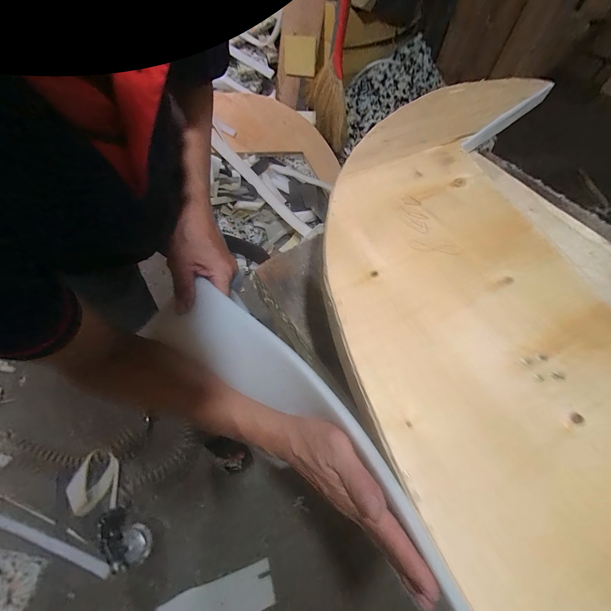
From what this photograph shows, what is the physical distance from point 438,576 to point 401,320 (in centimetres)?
20.6

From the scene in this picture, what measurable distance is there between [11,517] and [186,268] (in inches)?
47.16

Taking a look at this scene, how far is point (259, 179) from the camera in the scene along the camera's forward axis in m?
1.39

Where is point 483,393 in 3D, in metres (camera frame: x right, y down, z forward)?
(0.169, 0.083, 0.261)

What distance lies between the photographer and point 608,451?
239mm

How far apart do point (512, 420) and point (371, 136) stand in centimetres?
45.8

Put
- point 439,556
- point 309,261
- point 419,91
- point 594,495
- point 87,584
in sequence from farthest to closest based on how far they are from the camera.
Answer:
point 419,91 → point 87,584 → point 309,261 → point 594,495 → point 439,556

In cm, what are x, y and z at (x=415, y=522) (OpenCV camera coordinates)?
(8.5, 16.8, 21.2)

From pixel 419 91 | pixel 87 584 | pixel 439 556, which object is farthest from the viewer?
pixel 419 91

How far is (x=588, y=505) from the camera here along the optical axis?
0.22 metres

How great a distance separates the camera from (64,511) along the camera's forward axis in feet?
2.95

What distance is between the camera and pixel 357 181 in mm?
409

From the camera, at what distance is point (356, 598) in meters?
0.80

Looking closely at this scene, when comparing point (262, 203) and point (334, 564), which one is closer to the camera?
point (334, 564)

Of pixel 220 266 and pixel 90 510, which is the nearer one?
pixel 220 266

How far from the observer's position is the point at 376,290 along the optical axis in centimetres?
31.7

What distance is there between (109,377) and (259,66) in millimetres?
1784

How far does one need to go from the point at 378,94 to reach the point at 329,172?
44.6 centimetres

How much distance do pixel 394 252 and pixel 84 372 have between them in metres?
1.33

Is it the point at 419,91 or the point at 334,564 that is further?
the point at 419,91

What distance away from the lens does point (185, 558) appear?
83.5 cm

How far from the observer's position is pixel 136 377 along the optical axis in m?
1.10

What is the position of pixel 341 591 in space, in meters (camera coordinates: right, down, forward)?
(0.107, 0.843, 0.808)
